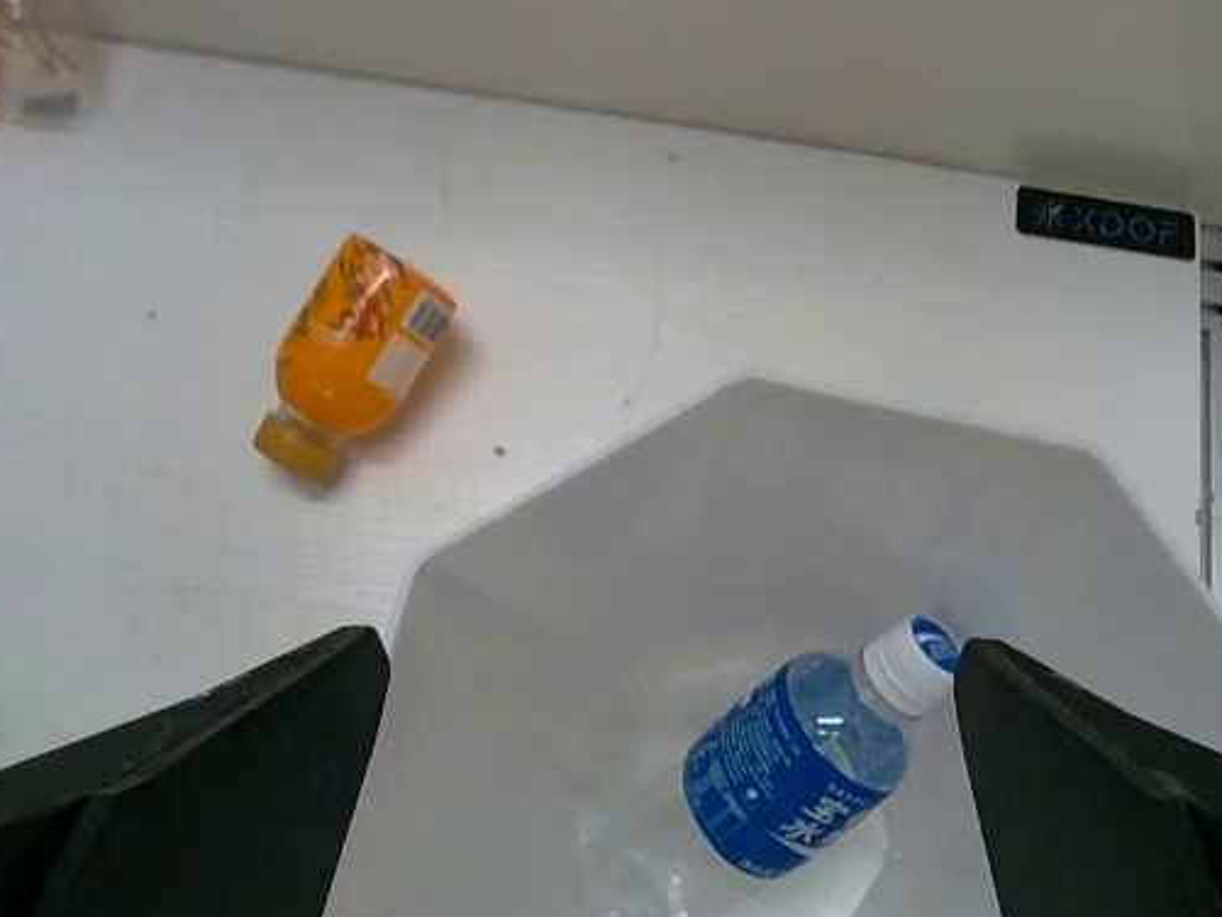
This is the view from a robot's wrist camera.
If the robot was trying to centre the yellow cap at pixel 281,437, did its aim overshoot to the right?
yes
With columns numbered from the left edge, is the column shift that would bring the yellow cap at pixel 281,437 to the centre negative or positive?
positive
